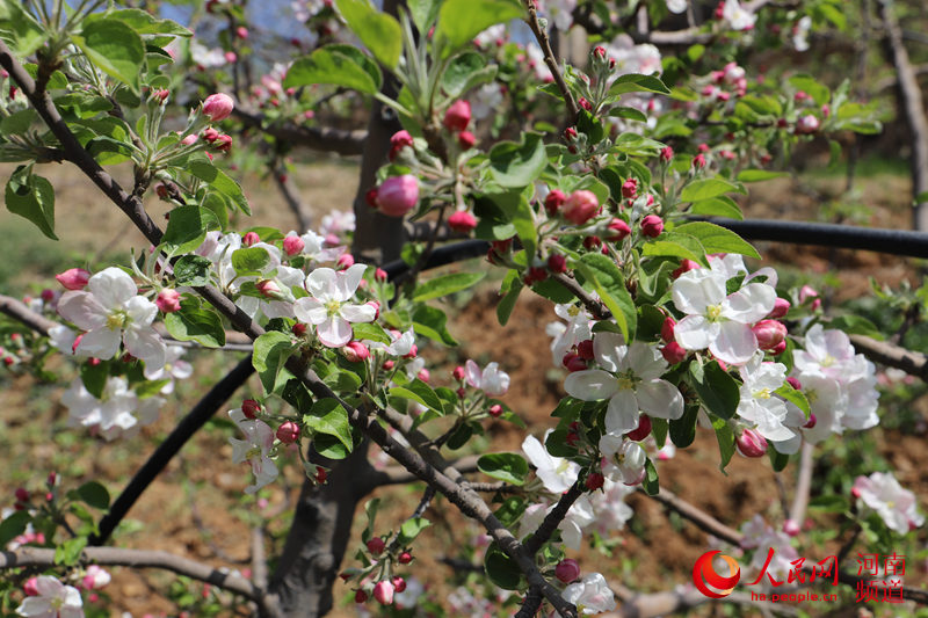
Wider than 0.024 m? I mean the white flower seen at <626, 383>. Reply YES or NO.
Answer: YES
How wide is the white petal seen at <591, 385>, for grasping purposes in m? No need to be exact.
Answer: 0.01 m or so.
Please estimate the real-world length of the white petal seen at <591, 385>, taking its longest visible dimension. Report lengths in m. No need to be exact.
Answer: Around 0.02 m long.
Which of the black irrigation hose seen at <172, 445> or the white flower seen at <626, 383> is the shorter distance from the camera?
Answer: That would be the white flower.
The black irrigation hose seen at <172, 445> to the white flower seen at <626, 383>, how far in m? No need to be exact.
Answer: roughly 0.27 m
